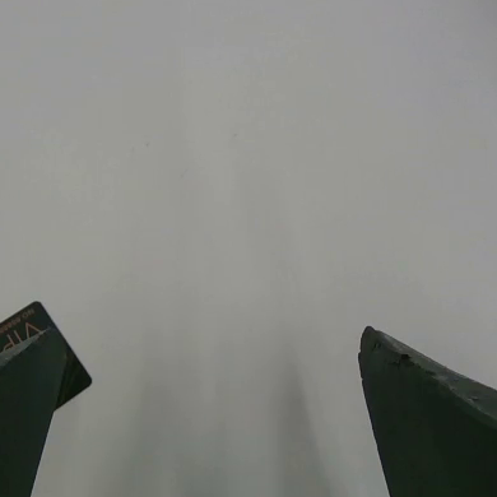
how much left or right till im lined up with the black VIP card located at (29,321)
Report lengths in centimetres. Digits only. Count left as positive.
+9
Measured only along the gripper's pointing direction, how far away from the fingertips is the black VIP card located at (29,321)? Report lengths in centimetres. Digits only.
6
